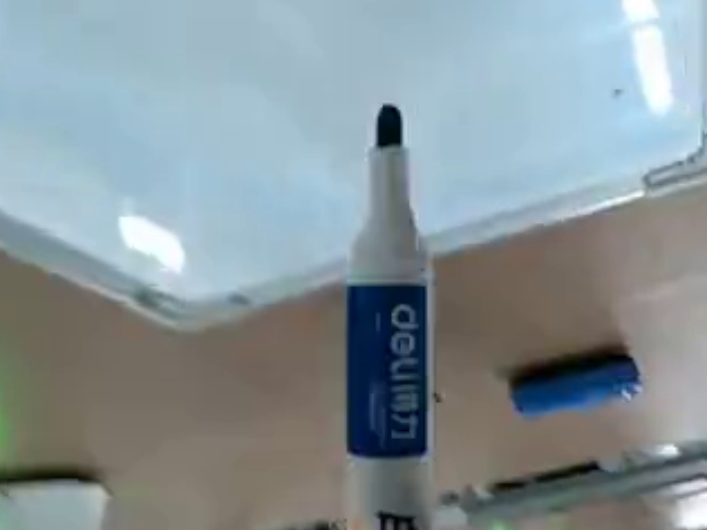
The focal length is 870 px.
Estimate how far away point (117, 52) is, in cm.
26.0
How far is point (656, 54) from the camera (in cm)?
30.9
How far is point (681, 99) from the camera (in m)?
0.34
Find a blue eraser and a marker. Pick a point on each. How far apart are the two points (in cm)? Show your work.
Blue eraser: at (587, 383), depth ≈ 73.7 cm
Marker: at (388, 273), depth ≈ 14.1 cm
Gap in the image plane ≈ 13.9 cm
Depth gap = 73.7 - 14.1 = 59.6 cm
Straight-line distance = √(gap in the image plane² + depth gap²) = √(13.9² + 59.6²) = 61.2 cm
